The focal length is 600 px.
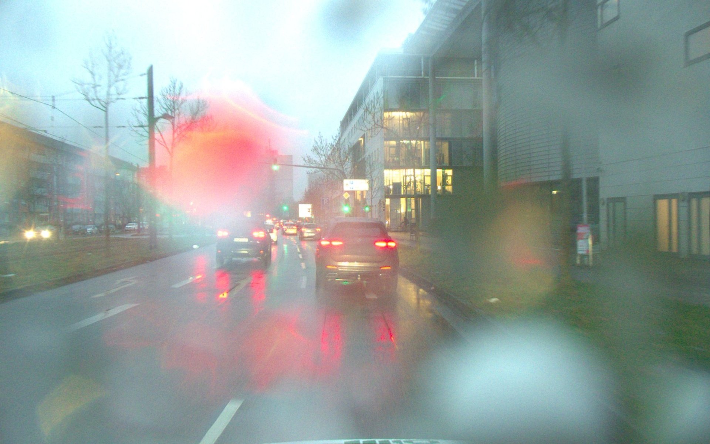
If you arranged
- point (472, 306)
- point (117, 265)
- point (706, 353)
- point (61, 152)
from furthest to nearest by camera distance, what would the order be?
point (61, 152) > point (117, 265) > point (472, 306) > point (706, 353)

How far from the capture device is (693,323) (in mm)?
7632

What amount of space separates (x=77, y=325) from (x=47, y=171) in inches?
1684

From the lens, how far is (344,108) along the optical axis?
45963 mm

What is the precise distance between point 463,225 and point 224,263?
92.1 ft

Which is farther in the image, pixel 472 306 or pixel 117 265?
pixel 117 265

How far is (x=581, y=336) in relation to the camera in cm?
691

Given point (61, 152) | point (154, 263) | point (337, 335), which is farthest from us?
point (61, 152)

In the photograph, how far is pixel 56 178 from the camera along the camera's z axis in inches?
1847

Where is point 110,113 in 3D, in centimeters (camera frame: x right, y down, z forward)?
(-953, -380, 2269)

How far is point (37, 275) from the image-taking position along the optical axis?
1498 centimetres

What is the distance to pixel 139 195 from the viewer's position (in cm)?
7524

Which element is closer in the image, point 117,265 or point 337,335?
point 337,335

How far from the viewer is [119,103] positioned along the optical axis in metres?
23.3

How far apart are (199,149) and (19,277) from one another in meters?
34.8

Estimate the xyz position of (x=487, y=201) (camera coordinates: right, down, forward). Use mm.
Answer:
(8844, -1135, 41786)

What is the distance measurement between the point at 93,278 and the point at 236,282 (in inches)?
210

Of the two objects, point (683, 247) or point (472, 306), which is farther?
point (683, 247)

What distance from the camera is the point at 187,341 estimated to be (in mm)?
7774

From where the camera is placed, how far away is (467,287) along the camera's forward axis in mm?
12299

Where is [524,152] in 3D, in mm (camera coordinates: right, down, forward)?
(10984, -4244, 40146)

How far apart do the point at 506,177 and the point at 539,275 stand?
29817mm

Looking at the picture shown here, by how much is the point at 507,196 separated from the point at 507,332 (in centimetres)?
4974
